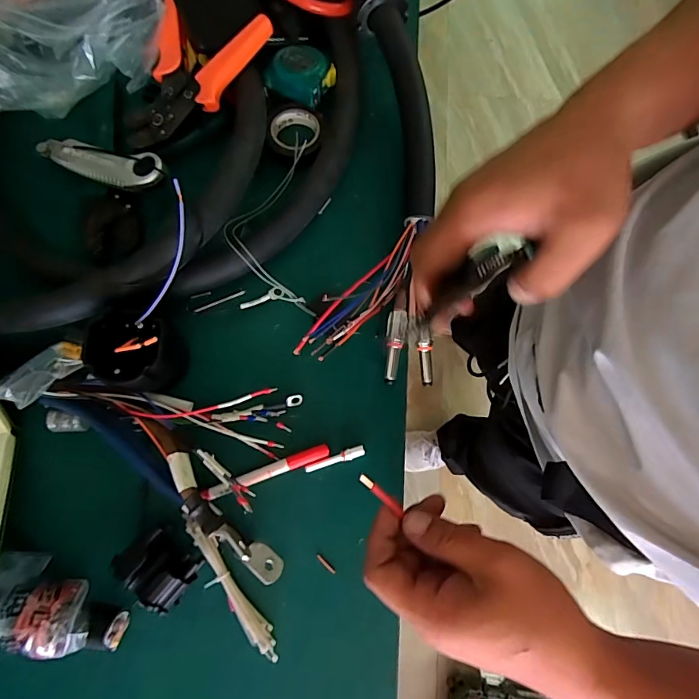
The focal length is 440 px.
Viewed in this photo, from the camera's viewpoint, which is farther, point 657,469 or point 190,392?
point 190,392

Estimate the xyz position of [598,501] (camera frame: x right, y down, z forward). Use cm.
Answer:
(17.4, 10.7, 30.8)

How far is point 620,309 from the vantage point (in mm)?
253

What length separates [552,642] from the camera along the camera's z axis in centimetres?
21.8

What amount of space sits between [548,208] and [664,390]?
119 millimetres

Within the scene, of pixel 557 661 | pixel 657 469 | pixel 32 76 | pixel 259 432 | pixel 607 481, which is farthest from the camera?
pixel 32 76

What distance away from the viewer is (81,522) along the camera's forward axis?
40.7 centimetres

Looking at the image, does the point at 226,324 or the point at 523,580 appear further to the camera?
the point at 226,324

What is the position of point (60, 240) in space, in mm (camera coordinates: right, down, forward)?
(-288, -108, 440)

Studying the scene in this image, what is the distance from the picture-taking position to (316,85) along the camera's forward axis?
0.465 m

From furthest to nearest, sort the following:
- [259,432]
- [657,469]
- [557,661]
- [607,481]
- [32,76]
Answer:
[32,76]
[259,432]
[607,481]
[657,469]
[557,661]

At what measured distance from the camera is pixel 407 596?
0.779ft

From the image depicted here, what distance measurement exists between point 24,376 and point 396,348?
33.3 centimetres

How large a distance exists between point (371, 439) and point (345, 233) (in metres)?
0.222

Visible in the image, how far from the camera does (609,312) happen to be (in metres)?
0.258

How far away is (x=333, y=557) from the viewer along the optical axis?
1.310ft

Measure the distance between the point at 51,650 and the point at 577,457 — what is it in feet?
1.391

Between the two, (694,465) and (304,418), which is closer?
(694,465)

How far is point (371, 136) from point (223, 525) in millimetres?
411

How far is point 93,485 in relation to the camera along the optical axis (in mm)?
423

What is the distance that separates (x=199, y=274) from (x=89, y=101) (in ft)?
0.824

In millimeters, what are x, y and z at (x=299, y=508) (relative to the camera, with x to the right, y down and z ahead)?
(-46, 146, 407)

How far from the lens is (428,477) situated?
122.3 cm
